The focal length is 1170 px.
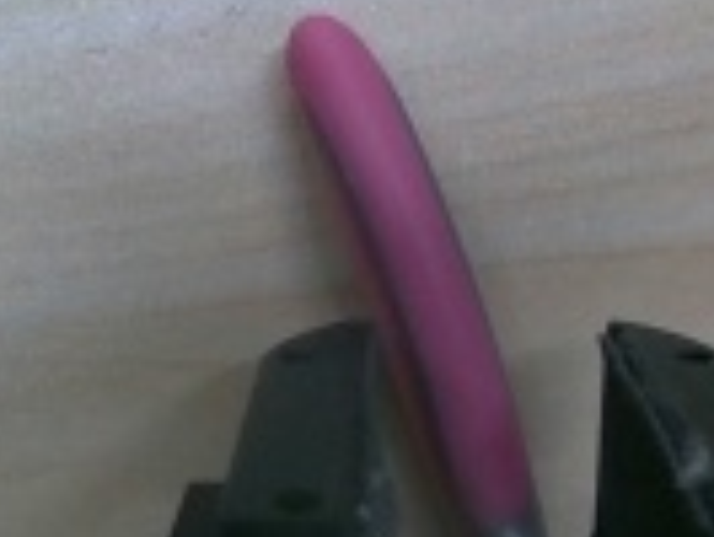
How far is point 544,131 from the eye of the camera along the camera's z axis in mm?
117

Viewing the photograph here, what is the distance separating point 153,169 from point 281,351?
0.90 inches

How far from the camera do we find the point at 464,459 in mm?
92

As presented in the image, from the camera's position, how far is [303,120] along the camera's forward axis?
4.44 inches

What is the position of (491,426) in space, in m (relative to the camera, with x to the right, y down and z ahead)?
(0.011, 0.013, 0.091)

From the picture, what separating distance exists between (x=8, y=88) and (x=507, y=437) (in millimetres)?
55

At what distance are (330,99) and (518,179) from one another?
2.2 centimetres

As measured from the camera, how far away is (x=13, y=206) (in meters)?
0.108

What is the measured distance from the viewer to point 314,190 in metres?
0.113

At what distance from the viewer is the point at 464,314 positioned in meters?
0.091

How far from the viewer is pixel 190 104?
0.111m

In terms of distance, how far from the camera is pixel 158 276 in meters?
0.111

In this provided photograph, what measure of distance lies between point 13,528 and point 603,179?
67mm

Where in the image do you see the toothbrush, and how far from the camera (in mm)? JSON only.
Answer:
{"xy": [459, 373], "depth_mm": 91}

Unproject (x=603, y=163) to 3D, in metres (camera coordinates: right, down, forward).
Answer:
(0.025, -0.010, 0.119)
